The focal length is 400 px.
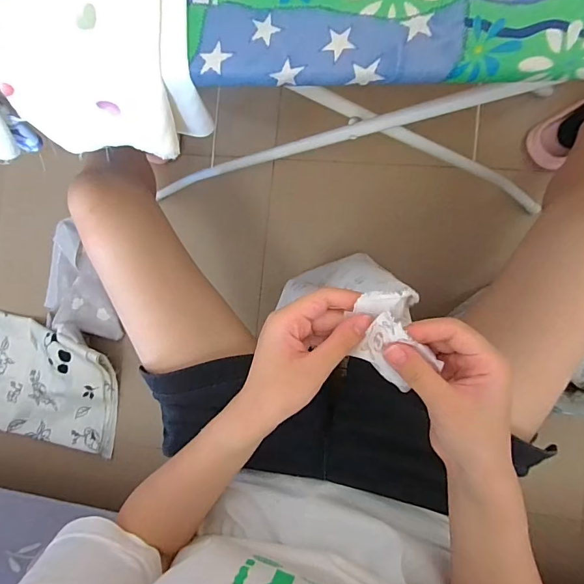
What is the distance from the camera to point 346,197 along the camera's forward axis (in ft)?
2.643

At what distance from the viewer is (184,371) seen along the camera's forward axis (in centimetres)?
42.6

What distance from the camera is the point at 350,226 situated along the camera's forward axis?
2.674ft

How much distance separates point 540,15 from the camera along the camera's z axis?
0.249 m

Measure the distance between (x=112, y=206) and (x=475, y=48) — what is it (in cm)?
36.9

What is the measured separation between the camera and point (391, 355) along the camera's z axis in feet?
0.886

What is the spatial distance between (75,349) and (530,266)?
2.434 ft

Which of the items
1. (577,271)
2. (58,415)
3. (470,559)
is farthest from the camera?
(58,415)

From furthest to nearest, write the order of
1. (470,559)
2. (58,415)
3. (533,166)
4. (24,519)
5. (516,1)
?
(58,415) → (533,166) → (24,519) → (470,559) → (516,1)

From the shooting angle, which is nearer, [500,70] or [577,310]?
[500,70]

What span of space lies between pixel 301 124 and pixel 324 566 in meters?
0.713

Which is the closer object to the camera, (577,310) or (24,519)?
(577,310)

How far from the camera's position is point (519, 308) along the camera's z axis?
0.415 meters

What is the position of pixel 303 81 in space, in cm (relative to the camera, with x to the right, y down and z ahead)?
(0.6, -14.0, 27.1)

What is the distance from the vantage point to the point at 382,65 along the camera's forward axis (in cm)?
26.1

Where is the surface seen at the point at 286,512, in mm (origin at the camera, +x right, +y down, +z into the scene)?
(-7, 199, 360)

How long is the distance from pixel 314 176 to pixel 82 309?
1.765 ft

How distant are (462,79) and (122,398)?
2.616 ft

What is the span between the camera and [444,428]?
0.885ft

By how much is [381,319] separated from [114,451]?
2.462ft

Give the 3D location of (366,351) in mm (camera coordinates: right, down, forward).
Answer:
(51, 42, 287)

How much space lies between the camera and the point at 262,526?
36.0 centimetres

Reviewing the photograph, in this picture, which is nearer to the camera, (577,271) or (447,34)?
(447,34)
